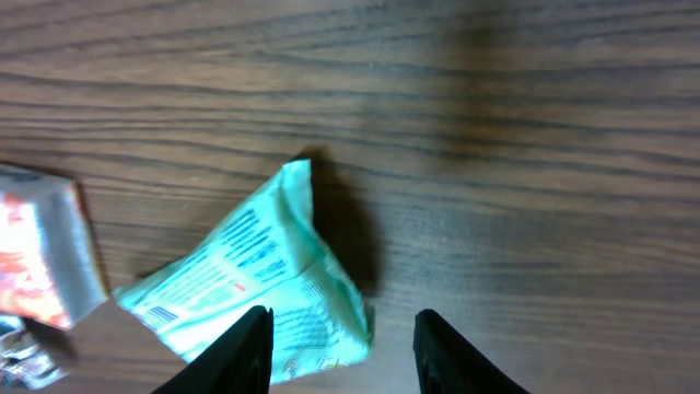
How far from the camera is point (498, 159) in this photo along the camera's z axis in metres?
0.116

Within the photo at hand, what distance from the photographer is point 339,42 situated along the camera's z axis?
11.1 cm

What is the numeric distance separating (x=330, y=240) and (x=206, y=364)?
8.5cm

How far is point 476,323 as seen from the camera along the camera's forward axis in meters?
0.147

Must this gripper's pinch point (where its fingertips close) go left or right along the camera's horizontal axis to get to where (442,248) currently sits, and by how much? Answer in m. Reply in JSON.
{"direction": "right", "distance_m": 0.037}

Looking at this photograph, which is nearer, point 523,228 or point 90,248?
point 523,228

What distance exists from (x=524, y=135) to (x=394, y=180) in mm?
44

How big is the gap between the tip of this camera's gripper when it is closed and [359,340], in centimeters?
4.0

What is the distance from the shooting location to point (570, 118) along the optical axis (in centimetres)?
10.6

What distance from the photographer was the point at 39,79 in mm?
142

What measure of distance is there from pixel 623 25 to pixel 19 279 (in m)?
0.247

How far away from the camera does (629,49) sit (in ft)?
0.313

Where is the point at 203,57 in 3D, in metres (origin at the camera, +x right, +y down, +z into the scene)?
(-0.050, -0.048, 0.123)

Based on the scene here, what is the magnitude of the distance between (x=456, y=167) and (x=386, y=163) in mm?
24

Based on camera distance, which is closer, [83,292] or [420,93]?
[420,93]

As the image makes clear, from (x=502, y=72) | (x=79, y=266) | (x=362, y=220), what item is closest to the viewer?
(x=502, y=72)

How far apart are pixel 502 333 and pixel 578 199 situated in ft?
0.212

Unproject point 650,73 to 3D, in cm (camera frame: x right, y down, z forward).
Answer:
(8.4, -3.3, 9.7)

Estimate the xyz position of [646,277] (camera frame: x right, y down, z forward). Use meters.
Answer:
(0.105, 0.029, 0.122)

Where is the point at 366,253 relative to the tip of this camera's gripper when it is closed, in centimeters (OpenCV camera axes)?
(0.8, -1.1, 4.9)

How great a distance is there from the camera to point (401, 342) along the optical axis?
0.528 feet

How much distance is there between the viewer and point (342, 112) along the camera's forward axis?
0.396 ft

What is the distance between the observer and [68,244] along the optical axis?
165 millimetres

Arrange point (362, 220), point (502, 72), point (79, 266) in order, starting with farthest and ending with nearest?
point (79, 266)
point (362, 220)
point (502, 72)

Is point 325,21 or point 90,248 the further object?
point 90,248

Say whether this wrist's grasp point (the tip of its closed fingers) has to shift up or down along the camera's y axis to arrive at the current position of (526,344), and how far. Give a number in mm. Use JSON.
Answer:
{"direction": "down", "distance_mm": 27}
